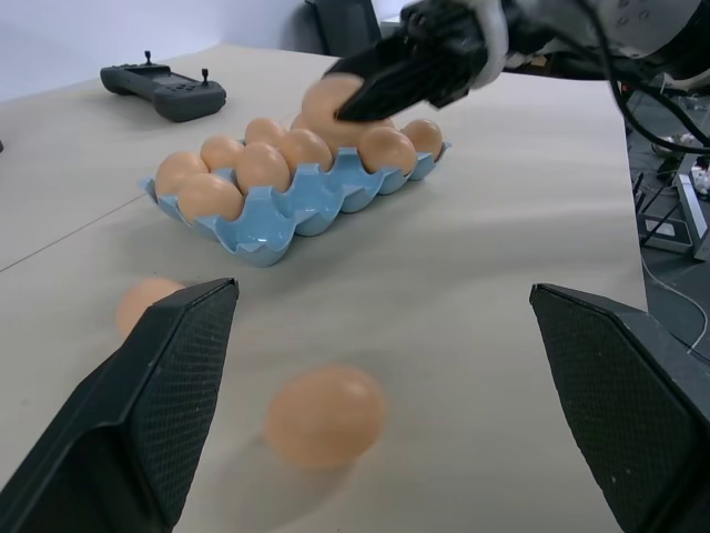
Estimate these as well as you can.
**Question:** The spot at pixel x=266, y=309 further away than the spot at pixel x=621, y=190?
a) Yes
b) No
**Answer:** b)

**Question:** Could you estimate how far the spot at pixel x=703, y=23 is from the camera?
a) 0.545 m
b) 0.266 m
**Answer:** b)

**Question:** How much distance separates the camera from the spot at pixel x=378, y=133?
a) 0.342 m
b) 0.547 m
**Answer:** a)

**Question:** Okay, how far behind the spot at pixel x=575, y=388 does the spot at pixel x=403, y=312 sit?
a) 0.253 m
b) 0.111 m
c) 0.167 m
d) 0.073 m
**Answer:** c)

